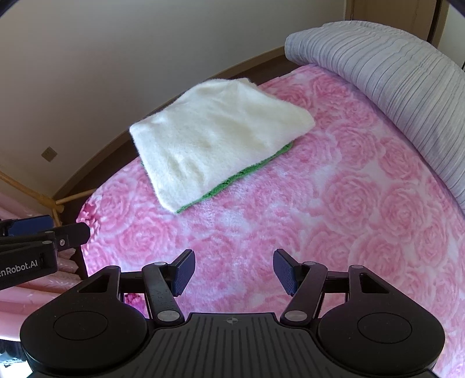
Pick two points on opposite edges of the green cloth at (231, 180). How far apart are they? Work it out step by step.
Real size ~ 27.5 cm
Opposite edges: (177, 213), (292, 144)
Apparent size = sqrt((292 - 177)**2 + (213 - 144)**2) = 134 px
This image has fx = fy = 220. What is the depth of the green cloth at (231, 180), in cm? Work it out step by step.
Depth = focal length * real size / apparent size = 220 * 27.5 / 134 = 45.1 cm
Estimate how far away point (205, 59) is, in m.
1.130
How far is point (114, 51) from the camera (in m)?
0.778
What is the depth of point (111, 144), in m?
1.213
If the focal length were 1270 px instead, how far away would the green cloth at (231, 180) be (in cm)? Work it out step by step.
Depth = focal length * real size / apparent size = 1270 * 27.5 / 134 = 260.6 cm
